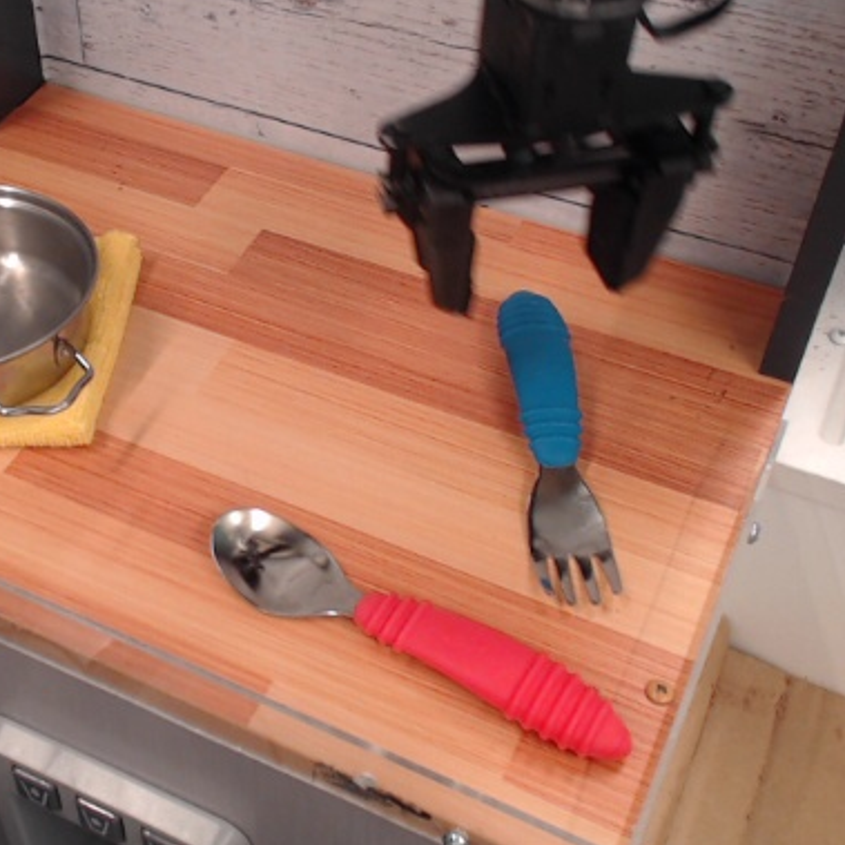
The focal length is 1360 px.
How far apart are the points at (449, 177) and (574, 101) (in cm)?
4.1
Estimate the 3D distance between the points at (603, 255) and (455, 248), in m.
0.07
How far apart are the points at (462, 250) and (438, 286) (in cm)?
1.6
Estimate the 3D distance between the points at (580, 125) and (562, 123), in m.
0.006
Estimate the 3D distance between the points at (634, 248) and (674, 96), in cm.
4.9
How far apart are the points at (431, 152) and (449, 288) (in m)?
0.04
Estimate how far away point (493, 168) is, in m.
0.40
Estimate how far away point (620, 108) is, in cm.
39.0
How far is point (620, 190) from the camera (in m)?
0.42
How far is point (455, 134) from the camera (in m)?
0.38
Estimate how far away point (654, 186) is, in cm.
39.9
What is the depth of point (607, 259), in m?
0.44
